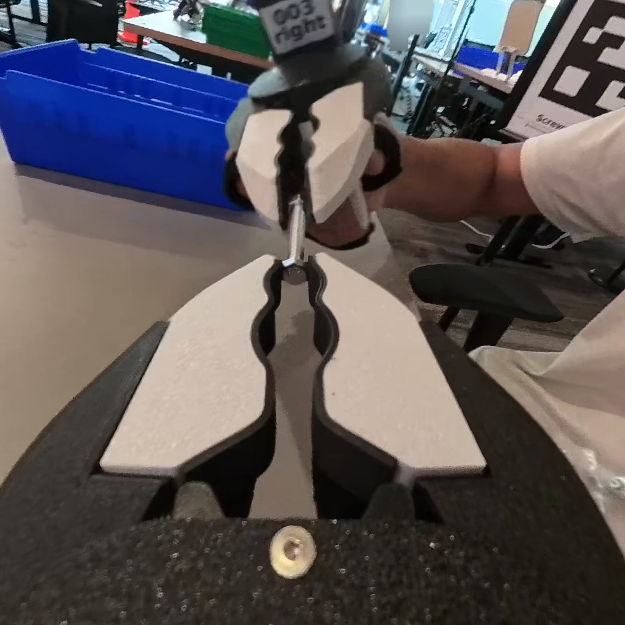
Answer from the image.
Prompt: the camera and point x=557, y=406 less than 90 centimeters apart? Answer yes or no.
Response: yes

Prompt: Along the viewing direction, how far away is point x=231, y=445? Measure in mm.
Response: From the lens, point x=231, y=445 is about 68 millimeters away.

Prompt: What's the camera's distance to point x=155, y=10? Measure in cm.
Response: Looking through the camera, point x=155, y=10 is about 195.5 centimeters away.

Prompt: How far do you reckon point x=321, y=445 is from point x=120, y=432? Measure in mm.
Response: Going straight from point x=321, y=445 to point x=120, y=432 covers 37 millimeters.

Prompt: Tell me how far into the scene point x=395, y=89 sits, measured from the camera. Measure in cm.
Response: The distance from the camera to point x=395, y=89 is 349.2 centimeters.

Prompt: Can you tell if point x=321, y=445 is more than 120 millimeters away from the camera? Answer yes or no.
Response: no

